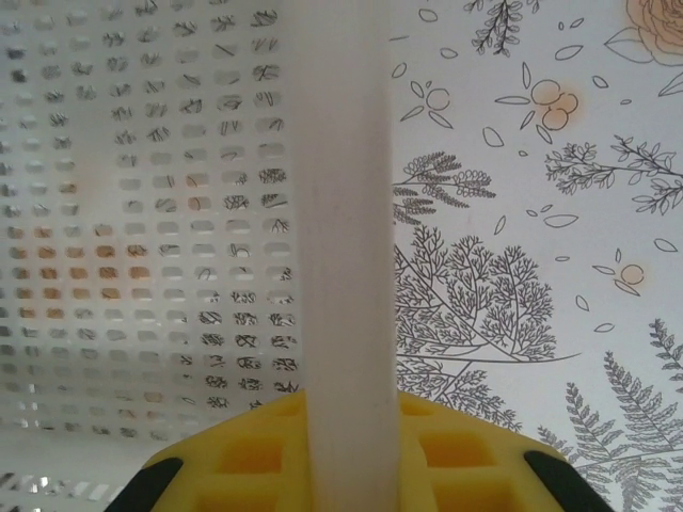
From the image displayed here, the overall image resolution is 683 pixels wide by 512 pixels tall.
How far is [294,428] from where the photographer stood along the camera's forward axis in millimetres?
73

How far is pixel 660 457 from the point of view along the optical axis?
15.6 cm

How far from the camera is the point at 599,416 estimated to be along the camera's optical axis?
0.16 meters

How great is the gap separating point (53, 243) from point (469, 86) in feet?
0.60

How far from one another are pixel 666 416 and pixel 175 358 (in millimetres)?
193

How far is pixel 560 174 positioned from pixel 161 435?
19.1 centimetres

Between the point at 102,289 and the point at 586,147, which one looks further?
the point at 102,289

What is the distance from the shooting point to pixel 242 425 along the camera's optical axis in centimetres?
7.5

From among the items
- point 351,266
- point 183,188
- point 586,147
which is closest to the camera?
point 351,266

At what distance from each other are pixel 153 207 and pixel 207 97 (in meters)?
0.05

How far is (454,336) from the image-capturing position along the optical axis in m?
0.16

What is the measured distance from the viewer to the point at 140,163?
16.6cm

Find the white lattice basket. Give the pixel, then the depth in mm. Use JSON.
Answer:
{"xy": [139, 212], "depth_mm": 170}

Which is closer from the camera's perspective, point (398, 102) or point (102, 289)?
point (398, 102)

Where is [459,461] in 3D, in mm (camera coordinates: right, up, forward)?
(20, -35, 71)

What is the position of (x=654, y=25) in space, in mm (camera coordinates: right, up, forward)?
(102, 76, 136)

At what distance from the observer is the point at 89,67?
163mm

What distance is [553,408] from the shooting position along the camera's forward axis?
0.526 feet
